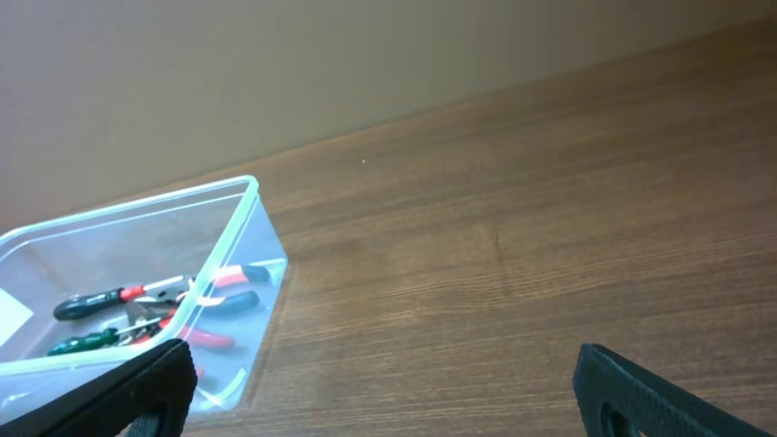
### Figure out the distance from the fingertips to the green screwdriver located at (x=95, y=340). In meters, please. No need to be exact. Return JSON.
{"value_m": 0.40}

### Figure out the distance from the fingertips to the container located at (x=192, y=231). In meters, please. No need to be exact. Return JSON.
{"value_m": 0.36}

